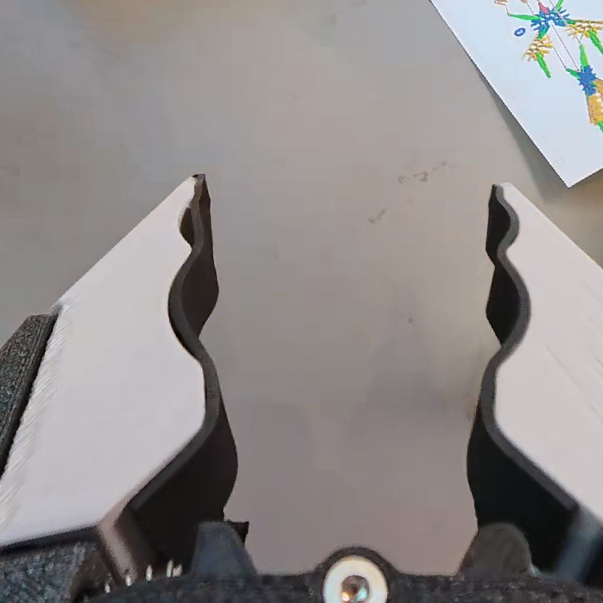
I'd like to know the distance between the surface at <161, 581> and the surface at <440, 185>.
I'd say 249 millimeters.
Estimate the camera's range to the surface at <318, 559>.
About 192 millimeters.
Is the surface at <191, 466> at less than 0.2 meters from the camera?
yes
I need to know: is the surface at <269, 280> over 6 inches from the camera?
yes
